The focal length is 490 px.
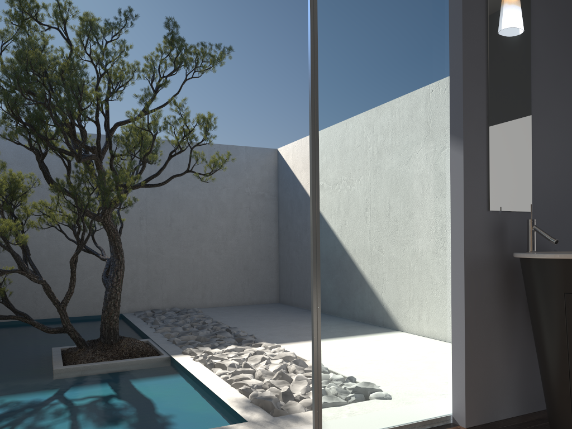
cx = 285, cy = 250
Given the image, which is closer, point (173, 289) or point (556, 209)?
point (556, 209)

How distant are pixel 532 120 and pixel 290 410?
2.30 meters

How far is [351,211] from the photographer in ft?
8.35

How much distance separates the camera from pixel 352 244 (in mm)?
2551

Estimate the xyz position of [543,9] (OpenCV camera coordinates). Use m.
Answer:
(1.57, -1.47, 3.01)

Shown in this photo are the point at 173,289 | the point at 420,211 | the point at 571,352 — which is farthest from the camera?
the point at 173,289

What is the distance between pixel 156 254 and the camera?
7.90 metres

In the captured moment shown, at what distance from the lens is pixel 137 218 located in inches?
306

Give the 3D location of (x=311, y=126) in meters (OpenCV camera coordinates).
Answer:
(0.13, -0.61, 2.43)

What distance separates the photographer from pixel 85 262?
743cm

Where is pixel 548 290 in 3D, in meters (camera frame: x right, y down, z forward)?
(1.29, 0.20, 2.42)

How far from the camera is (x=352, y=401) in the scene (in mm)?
2553

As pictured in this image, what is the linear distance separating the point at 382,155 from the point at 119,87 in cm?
296

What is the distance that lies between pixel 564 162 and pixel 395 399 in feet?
6.01

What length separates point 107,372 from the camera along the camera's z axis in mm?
4257

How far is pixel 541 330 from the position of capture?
251 centimetres

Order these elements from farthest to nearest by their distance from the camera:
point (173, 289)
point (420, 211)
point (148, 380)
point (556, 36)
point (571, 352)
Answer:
point (173, 289)
point (148, 380)
point (556, 36)
point (420, 211)
point (571, 352)

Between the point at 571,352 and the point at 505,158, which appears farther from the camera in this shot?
the point at 505,158

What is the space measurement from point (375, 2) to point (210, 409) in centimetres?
264

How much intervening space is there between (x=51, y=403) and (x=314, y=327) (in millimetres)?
2158

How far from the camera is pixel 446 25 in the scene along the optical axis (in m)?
2.82

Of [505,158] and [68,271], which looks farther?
[68,271]

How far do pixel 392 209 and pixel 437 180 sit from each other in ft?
1.18
